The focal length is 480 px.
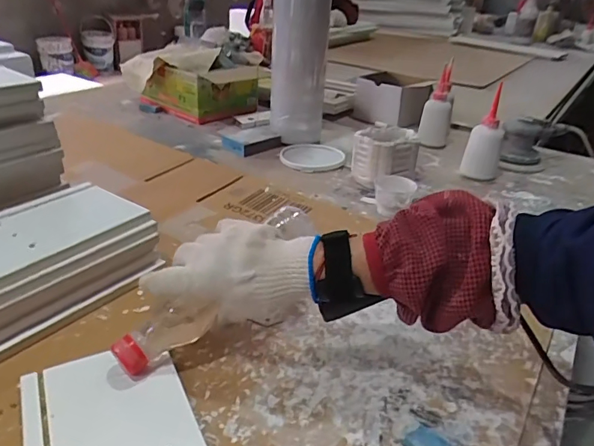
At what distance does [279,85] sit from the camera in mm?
936

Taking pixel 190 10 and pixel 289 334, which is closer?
pixel 289 334

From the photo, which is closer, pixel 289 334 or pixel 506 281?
pixel 506 281

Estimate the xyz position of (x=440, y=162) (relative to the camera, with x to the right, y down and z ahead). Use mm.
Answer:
(285, -120, 945)

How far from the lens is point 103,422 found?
0.370 metres

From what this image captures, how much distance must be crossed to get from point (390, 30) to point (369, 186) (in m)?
1.997

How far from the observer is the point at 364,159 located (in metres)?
0.797

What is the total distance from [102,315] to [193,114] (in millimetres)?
655

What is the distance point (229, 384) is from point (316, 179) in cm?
47.8

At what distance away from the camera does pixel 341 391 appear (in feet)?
1.396

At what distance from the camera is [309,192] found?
2.603 feet

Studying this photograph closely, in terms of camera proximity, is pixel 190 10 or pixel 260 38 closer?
pixel 190 10

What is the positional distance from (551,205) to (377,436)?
1.932 feet

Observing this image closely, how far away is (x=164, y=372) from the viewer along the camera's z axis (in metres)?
0.414

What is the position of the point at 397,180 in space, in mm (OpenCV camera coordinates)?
(158, -66, 743)

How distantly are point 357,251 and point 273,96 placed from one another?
0.660 meters

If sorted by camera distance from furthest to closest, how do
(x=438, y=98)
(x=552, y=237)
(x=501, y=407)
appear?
1. (x=438, y=98)
2. (x=501, y=407)
3. (x=552, y=237)

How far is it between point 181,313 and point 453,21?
95.41 inches

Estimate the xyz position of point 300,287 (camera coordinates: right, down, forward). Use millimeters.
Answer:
(2, 53, 389)

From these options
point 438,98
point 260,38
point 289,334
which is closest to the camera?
point 289,334

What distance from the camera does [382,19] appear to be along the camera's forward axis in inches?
97.23

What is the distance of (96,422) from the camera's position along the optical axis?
14.53 inches

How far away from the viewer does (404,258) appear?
0.361m
